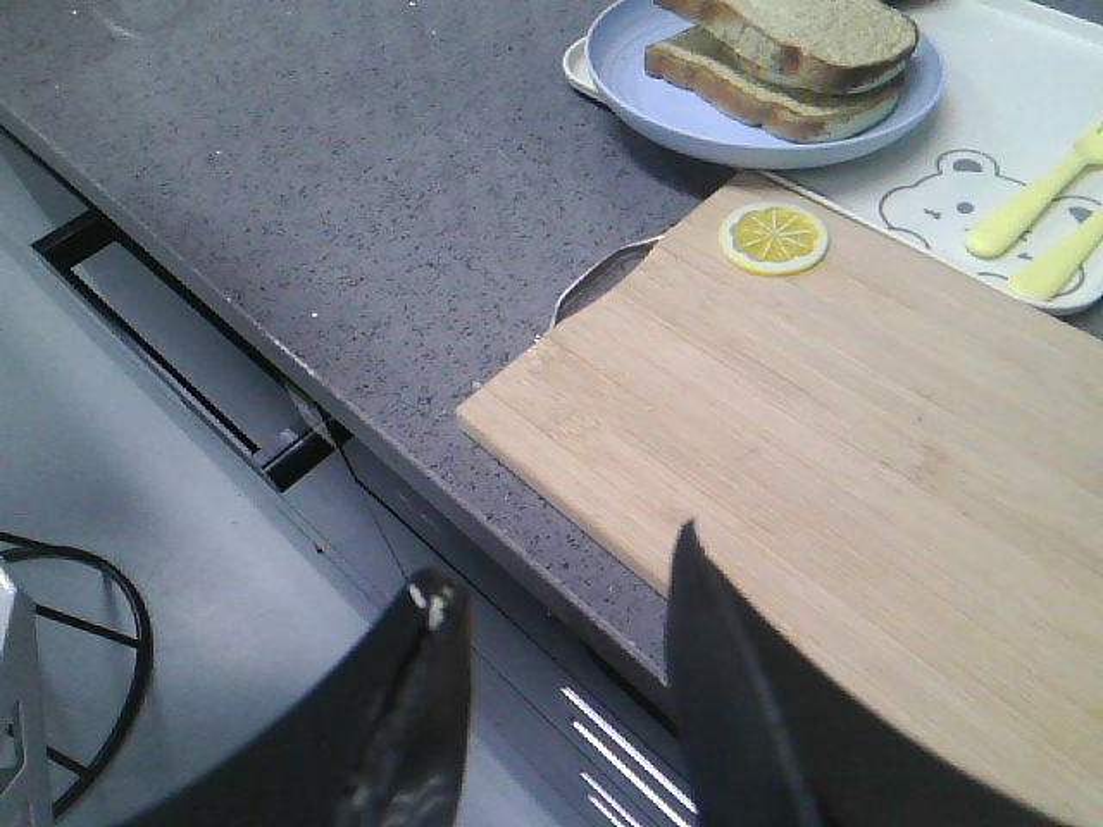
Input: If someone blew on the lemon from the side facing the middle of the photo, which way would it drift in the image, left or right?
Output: right
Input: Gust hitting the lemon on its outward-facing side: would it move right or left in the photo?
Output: left
